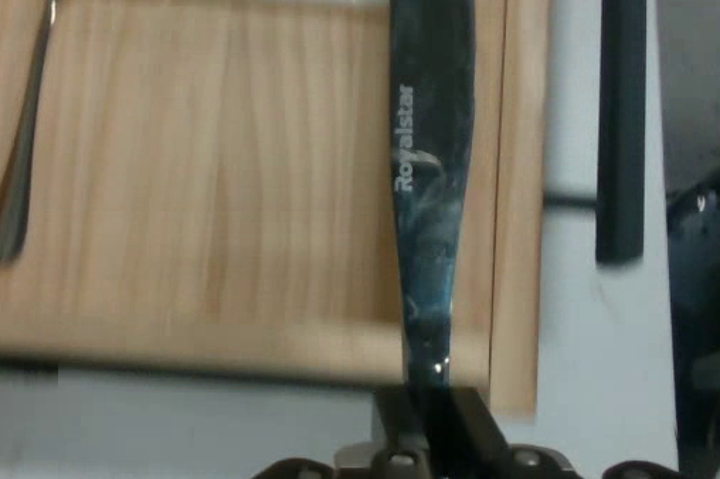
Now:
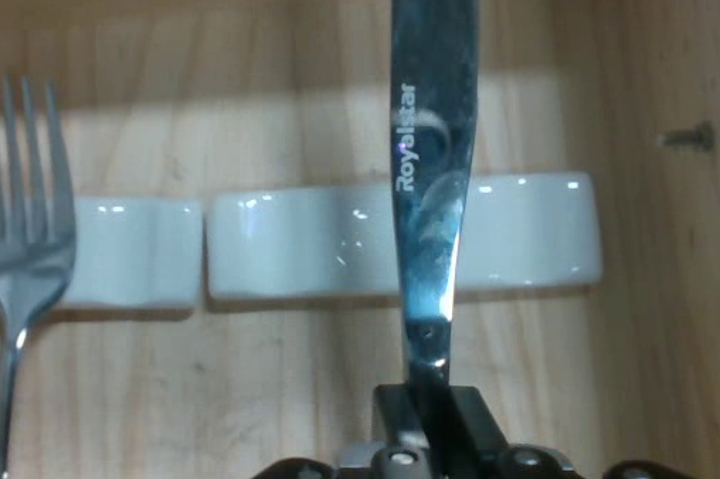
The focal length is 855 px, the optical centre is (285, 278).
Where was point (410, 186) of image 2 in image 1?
moved
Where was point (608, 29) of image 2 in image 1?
out of view
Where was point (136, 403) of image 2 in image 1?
[123, 41]
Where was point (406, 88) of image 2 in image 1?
moved
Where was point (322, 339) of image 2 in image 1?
[236, 21]
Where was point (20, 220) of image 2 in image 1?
out of view
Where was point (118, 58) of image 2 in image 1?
out of view
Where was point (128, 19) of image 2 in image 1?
out of view
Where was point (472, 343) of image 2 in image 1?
[322, 34]
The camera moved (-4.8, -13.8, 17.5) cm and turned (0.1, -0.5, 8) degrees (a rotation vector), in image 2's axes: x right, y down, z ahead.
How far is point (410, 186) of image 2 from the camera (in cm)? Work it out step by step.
Same point in image 1: it moved, so can't triangulate
Depth by eye: about 17.8 cm
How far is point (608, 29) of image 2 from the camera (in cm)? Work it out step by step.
Same point in image 1: out of view, so can't triangulate
Depth by eye: about 25.1 cm
